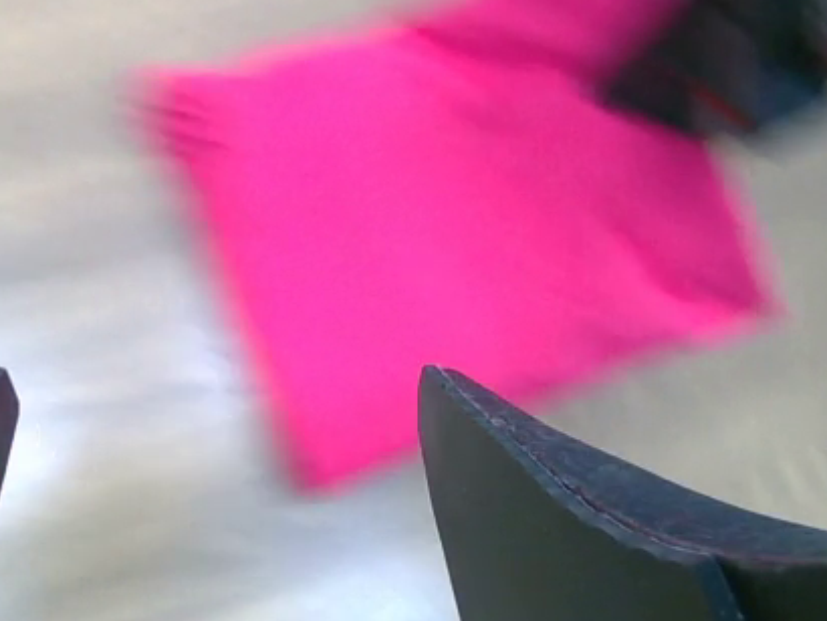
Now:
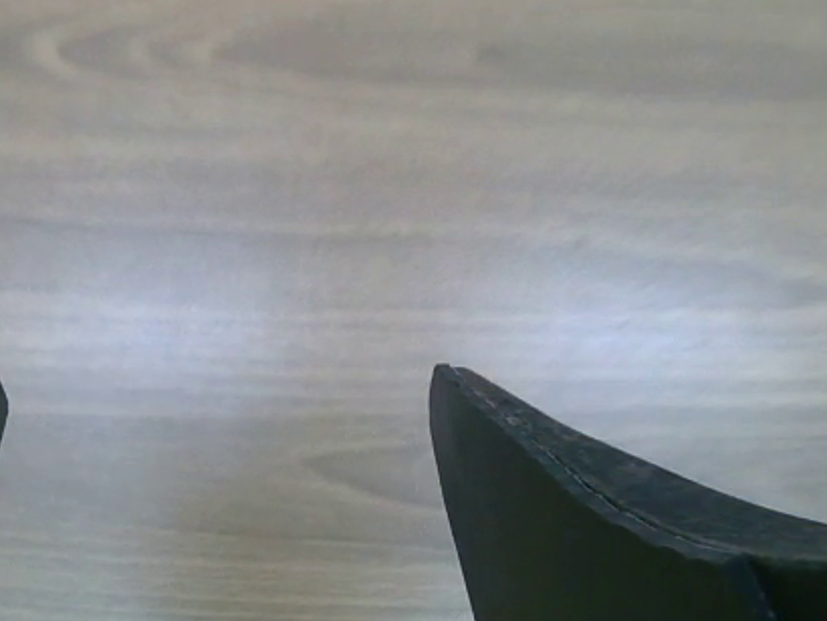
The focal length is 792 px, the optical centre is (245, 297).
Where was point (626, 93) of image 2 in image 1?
[87, 264]
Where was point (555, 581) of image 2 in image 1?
on the gripper
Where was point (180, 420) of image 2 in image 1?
out of view
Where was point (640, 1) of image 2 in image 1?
[83, 187]
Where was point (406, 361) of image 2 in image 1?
out of view
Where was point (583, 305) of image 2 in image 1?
[90, 444]
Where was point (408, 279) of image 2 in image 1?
out of view
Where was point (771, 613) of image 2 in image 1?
on the gripper
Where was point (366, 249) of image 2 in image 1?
out of view
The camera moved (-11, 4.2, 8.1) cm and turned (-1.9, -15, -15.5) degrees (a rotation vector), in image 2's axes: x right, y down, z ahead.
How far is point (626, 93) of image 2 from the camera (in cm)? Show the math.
In image 1: (87, 264)
Lens distortion: small
Corrected for the turn = (87, 264) rotated by (1.9, 15, 15.5) degrees = (312, 226)
Shift in x = 312 - 626 = -314 px
Pixels from centre = 312 - 245 = 67 px
Depth = (focal length × move right - pixels from centre × move ahead) / shift = (792 × (-11) - 67 × 8.1) / (-314) = (-8712 - 542.7) / (-314) = -9254.7 / (-314) = 29.5 cm
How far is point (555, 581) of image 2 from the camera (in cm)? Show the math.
In image 1: it moves with the camera, so can't triangulate
Depth by eye ≈ 9.4 cm
